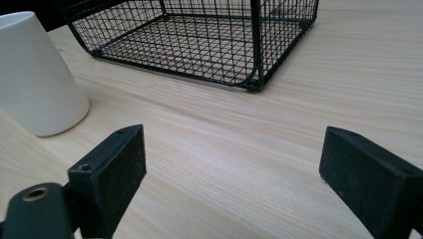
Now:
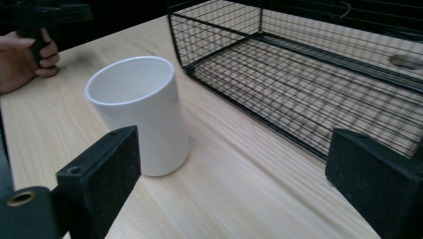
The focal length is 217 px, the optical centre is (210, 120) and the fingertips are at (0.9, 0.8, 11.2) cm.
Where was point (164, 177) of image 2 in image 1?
[62, 134]
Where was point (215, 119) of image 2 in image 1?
[118, 81]
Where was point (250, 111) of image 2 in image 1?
[155, 67]
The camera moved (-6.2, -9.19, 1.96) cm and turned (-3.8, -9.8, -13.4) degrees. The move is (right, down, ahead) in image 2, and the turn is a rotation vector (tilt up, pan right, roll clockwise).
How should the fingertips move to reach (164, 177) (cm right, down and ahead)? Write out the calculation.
Same point in image 1: (62, 134)
Lens distortion: small
Without the rotation = (62, 134) rotated by (3.8, 9.8, 13.4) degrees = (113, 92)
Shift in y = 92 − 177 = -85 px
Pixels from centre = 92 − 120 = -28 px
Depth = (focal length × move down − pixels from centre × move ahead) / shift = (217 × (-9.19) − (-28) × 1.96) / (-85) = (-1994.23 − (-54.88)) / (-85) = -1939.35 / (-85) = 22.8 cm
Right of the camera = (x − centre x) × depth / focal length = (164 − 210) × 22.8 / 217 = -4.8 cm
Down from the camera = (y − centre y) × depth / focal length = (177 − 120) × 22.8 / 217 = 6.0 cm
From the fingertips = (right, down, depth) − fingertips = (-4.8, 6.0, 22.8) − (0.9, 0.8, 11.2) = (-5.7, 5.2, 11.6) cm
Between the fingers? no
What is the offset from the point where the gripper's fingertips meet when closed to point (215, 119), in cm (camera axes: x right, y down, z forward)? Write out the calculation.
Same point in image 1: (118, 81)
Lens distortion: small
Without the rotation = (118, 81) rotated by (3.8, 9.8, 13.4) degrees = (170, 53)
Shift in y = 53 − 119 = -66 px
Pixels from centre = 53 − 120 = -67 px
Depth = (focal length × move down − pixels from centre × move ahead) / shift = (217 × (-9.19) − (-67) × 1.96) / (-66) = (-1994.23 − (-131.32)) / (-66) = -1862.91 / (-66) = 28.2 cm
Right of the camera = (x − centre x) × depth / focal length = (215 − 210) × 28.2 / 217 = 0.6 cm
Down from the camera = (y − centre y) × depth / focal length = (119 − 120) × 28.2 / 217 = -0.1 cm
From the fingertips = (right, down, depth) − fingertips = (0.6, -0.1, 28.2) − (0.9, 0.8, 11.2) = (-0.3, -0.9, 17.0) cm
Between the fingers? no
